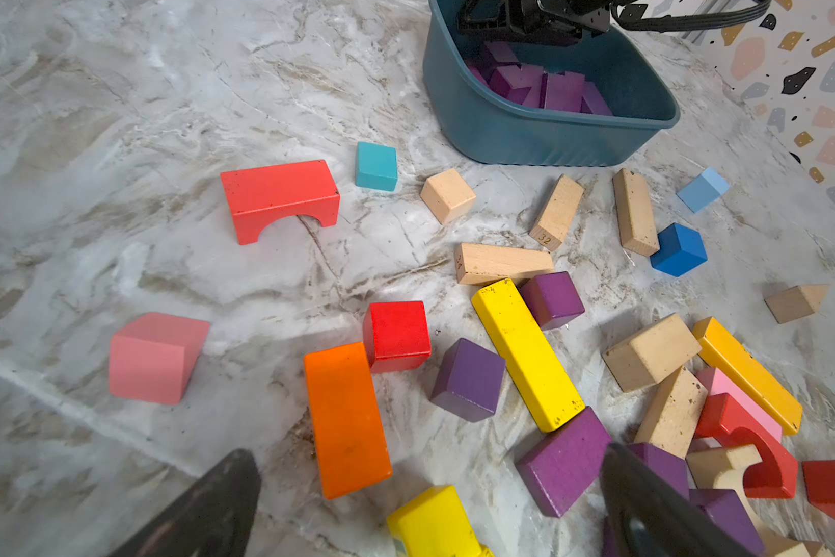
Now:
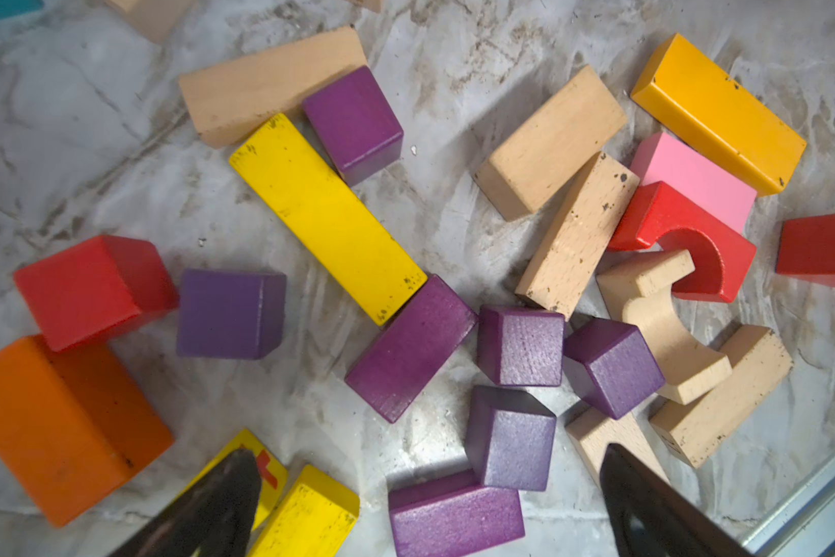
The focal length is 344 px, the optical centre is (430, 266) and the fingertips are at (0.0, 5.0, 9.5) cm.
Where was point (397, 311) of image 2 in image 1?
[565, 423]
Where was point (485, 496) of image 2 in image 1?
out of view
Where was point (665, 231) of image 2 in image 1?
[737, 426]
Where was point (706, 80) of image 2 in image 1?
[734, 347]
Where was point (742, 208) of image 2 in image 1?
[777, 434]
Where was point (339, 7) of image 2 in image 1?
[532, 242]
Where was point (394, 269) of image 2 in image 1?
[566, 391]
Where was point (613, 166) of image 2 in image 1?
[690, 377]
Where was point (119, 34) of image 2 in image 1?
[424, 214]
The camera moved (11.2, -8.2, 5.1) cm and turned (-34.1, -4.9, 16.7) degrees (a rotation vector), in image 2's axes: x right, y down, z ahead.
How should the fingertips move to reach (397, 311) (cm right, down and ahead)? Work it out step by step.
Match in image 1: (565, 423)
Lens distortion: small
With the camera's turn undone = (565, 423) rotated by (34.1, 4.9, -16.7) degrees = (602, 164)
Disparity in x = 602 − 397 = 205 px
Pixels from centre = 602 − 430 = 172 px
Depth = (focal length × move right − pixels from centre × move ahead) / disparity = (344 × 11.2 − 172 × 5.1) / 205 = (3852.8 − 877.2) / 205 = 2975.6 / 205 = 14.5 cm
Right of the camera = (x − centre x) × depth / focal length = (397 − 430) × 14.5 / 344 = -1.4 cm
Down from the camera = (y − centre y) × depth / focal length = (311 − 266) × 14.5 / 344 = 1.9 cm
From the fingertips = (right, down, depth) − fingertips = (-1.4, 1.9, 14.5) − (0.0, 5.0, 9.5) = (-1.4, -3.1, 5.0) cm
Would closing now pinch that exact spot? no
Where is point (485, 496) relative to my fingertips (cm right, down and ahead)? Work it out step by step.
Match in image 1: out of view, so can't triangulate
Depth ≈ 15.1 cm
Right of the camera ≈ 2.4 cm
Down from the camera ≈ 9.4 cm
From the fingertips = (right, down, depth) − fingertips = (2.4, 9.4, 15.1) − (0.0, 5.0, 9.5) = (2.4, 4.4, 5.6) cm
Would closing now pinch that exact spot? no
